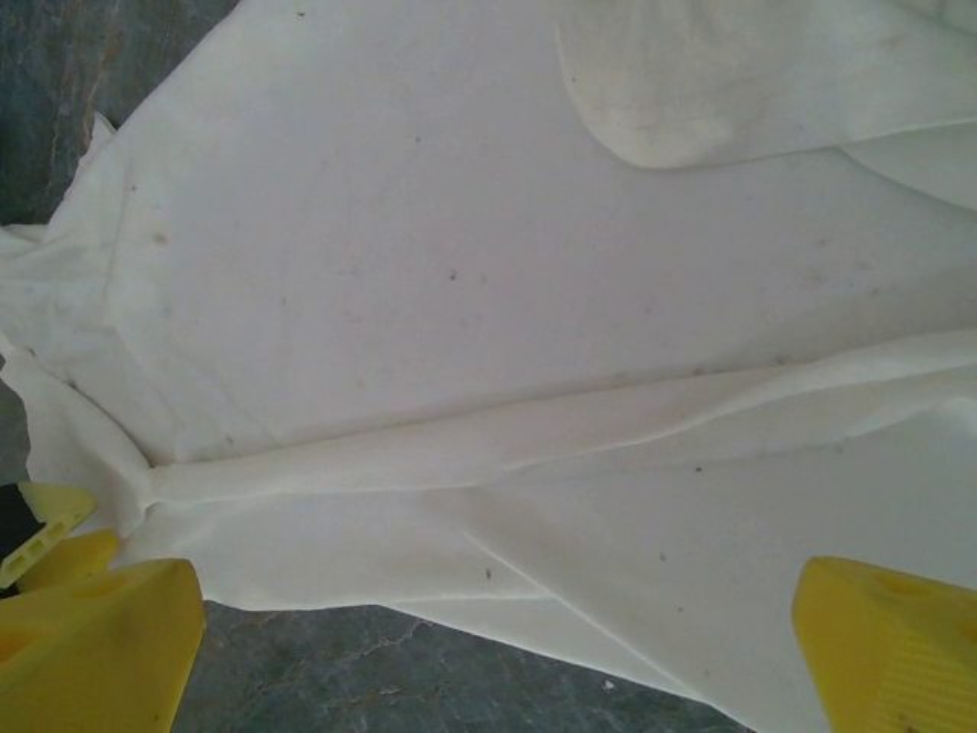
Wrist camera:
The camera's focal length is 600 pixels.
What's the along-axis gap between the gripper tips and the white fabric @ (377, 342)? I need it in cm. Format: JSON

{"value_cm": 17.5}

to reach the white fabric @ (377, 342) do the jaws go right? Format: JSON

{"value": false}

